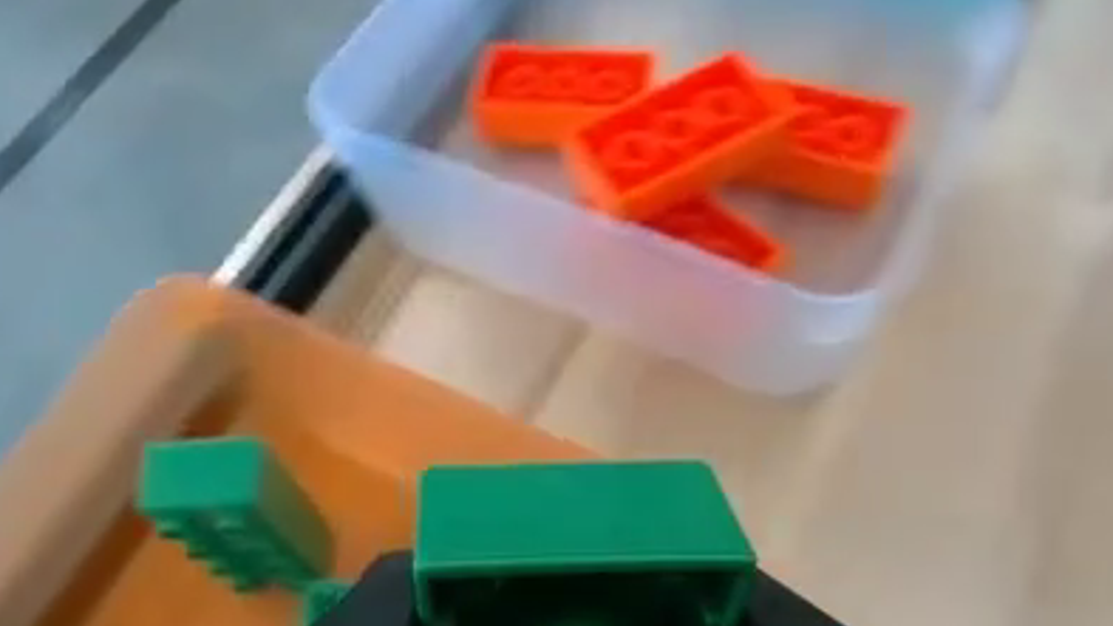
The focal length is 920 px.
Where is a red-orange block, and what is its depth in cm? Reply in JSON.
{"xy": [828, 168], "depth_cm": 29.7}
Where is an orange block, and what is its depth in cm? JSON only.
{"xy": [545, 86], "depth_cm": 33.4}
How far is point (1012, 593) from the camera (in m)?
0.25
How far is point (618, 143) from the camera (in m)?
0.29
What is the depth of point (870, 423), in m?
0.28
